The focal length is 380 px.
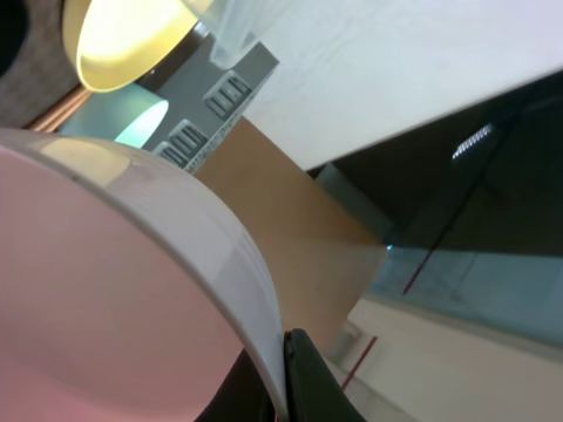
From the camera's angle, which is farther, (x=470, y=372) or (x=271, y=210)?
(x=470, y=372)

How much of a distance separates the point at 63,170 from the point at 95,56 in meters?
0.27

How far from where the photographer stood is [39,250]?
0.398 feet

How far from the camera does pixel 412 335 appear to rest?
2677mm

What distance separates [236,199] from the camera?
4.016ft

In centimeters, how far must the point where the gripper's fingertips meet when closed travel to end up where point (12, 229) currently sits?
8.7

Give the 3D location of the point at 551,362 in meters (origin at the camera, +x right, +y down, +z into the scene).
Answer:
(1.252, 0.704, 1.767)

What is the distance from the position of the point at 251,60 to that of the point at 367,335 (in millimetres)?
3038

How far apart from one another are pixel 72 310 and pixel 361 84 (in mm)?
681

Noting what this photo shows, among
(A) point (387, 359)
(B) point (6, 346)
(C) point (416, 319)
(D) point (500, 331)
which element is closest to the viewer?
(B) point (6, 346)

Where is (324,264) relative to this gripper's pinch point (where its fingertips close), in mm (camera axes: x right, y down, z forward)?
(155, 157, 1273)

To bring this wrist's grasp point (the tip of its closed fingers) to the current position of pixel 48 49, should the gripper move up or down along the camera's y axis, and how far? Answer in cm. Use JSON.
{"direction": "up", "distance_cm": 13.3}

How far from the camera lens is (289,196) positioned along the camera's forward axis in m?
1.31

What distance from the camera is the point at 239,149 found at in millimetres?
1226

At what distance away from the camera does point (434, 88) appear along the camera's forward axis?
61.1cm

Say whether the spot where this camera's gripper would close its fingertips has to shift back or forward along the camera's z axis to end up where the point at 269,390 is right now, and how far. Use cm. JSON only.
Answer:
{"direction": "back", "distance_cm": 3.1}

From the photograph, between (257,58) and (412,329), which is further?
(412,329)

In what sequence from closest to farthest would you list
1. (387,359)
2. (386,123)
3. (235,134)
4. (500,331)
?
(386,123) → (235,134) → (500,331) → (387,359)

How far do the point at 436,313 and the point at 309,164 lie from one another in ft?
5.70

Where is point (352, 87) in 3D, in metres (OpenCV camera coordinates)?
(0.137, -0.239, 0.738)

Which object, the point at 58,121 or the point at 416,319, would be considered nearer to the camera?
the point at 58,121

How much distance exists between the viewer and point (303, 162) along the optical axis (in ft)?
4.14

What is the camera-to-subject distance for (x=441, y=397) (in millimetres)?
2313

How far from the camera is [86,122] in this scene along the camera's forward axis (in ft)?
1.04

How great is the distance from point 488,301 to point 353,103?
1.81 metres

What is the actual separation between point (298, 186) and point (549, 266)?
4.422ft

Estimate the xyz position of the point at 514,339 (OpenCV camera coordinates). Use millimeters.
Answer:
(1189, 656, 1949)
